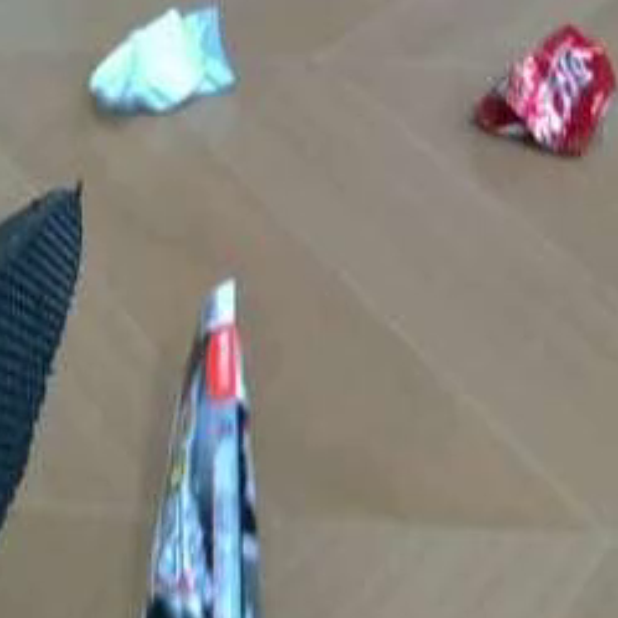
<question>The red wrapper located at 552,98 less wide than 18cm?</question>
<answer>yes</answer>
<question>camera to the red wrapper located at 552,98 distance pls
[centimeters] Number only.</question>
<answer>69</answer>
